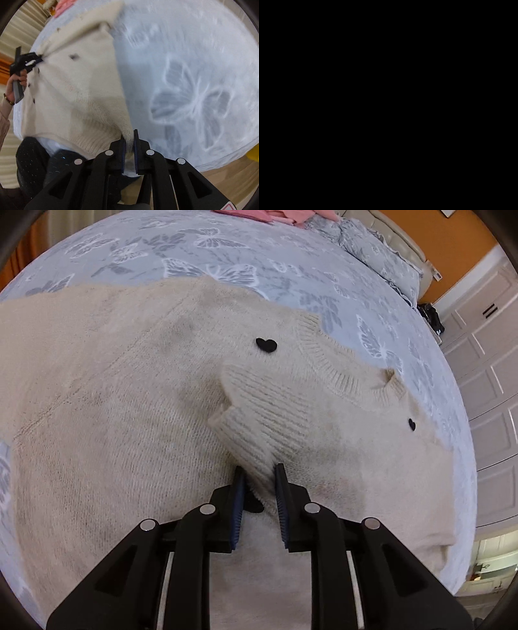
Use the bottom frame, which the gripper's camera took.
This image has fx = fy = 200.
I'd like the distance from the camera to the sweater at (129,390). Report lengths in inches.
about 4.2 in
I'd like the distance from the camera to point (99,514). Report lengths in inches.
about 2.9 in
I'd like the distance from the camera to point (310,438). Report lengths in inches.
about 5.4 in
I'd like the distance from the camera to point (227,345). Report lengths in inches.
about 5.9 in
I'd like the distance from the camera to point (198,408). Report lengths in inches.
about 4.8 in
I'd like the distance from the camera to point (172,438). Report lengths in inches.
about 4.3 in
